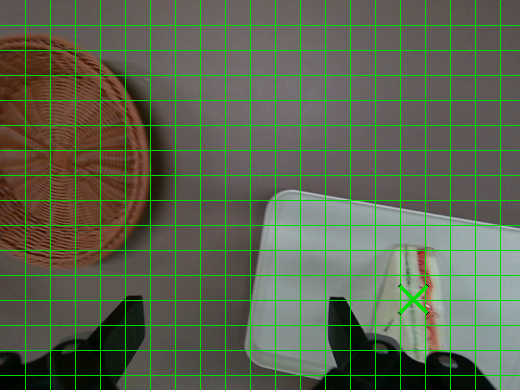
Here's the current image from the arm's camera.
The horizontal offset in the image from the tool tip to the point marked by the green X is 187 mm right.
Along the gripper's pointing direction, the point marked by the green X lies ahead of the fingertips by 183 mm.
